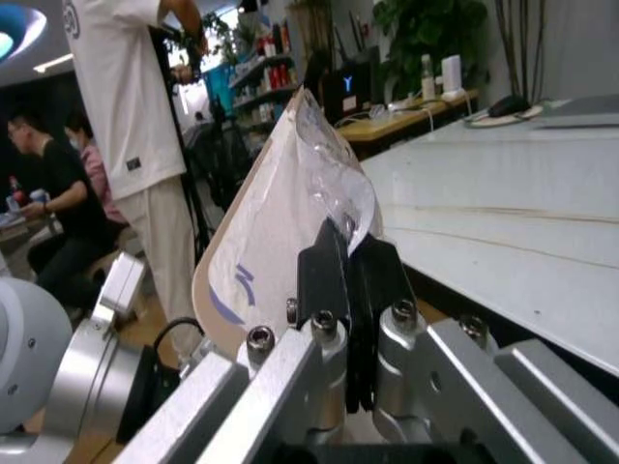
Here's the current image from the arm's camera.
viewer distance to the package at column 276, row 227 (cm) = 15.3
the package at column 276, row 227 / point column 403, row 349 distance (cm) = 8.2
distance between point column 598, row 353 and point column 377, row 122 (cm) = 140.2
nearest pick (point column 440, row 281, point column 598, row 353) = point column 598, row 353
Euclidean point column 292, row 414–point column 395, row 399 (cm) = 3.8
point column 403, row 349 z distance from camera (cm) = 8.8
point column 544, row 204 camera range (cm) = 41.2
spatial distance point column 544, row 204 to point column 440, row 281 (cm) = 19.2
